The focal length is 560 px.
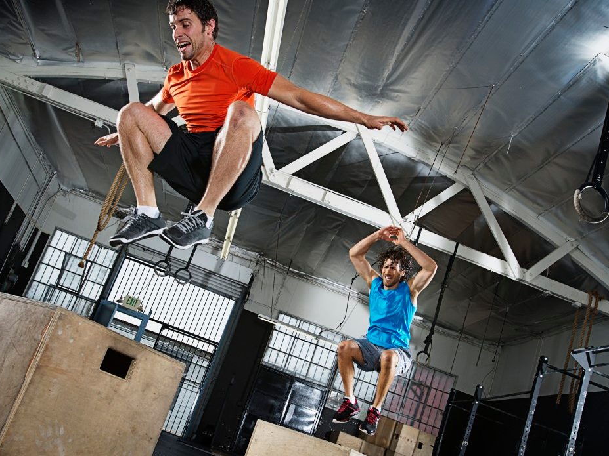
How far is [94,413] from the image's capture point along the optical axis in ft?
6.82

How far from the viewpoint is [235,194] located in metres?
2.26

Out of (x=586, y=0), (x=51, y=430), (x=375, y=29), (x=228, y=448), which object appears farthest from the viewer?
(x=228, y=448)

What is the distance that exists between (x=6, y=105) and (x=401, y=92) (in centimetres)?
496

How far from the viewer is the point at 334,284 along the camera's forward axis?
35.0ft

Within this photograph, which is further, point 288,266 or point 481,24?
point 288,266

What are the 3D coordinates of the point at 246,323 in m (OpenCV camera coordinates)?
(-1.06, 1.73, 10.15)

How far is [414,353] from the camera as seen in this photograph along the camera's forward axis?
10.7 meters

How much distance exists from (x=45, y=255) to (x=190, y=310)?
2637mm

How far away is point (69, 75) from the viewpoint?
6.18 m

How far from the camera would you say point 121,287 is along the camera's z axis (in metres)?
9.70

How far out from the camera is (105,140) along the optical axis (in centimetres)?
261

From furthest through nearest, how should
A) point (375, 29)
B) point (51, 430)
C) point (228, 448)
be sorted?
1. point (228, 448)
2. point (375, 29)
3. point (51, 430)

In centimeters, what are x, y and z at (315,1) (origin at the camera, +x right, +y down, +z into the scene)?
(9, -190, 472)

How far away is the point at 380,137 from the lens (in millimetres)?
6407

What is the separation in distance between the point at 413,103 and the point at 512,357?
6.40m

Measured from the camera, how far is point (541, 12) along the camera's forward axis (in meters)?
4.27

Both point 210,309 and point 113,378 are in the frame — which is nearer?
point 113,378

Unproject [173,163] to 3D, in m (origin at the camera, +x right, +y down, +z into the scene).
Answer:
(-0.50, -0.24, 2.13)

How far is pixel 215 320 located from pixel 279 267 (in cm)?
153

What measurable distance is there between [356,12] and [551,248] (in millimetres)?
4134

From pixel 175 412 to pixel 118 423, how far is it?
312 inches

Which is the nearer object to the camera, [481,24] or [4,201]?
[481,24]
